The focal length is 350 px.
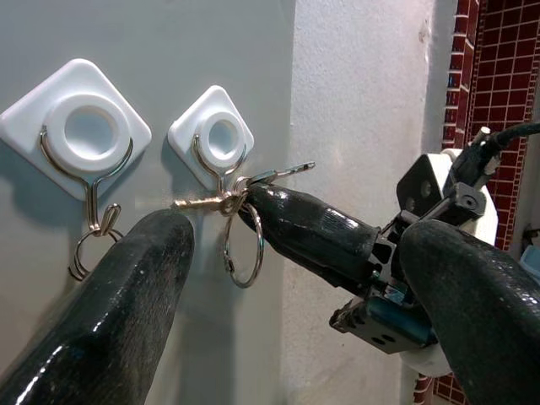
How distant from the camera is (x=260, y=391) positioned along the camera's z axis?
24.9 cm

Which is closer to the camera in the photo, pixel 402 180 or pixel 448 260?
pixel 448 260

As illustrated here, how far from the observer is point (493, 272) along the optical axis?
68 millimetres

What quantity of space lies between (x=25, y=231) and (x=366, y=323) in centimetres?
14.8

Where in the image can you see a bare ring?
(89, 254)

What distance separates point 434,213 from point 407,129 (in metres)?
0.244

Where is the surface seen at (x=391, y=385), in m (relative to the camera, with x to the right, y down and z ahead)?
(0.164, 0.256, 0.469)

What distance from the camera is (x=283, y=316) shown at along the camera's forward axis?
25.9 cm

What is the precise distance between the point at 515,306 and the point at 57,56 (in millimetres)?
151

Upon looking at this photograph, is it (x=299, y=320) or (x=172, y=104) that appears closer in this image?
(x=172, y=104)

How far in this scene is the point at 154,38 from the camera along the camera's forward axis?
14.8 cm

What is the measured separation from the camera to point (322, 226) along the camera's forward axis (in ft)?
0.555

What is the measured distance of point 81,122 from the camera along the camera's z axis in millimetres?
125

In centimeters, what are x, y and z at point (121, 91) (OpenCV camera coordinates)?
(-6.1, -4.3, 13.9)

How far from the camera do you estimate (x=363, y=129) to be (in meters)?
0.314

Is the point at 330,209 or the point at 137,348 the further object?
the point at 330,209

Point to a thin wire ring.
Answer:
(242,245)

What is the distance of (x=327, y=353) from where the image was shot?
32.2cm

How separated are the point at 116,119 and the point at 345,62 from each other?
202mm
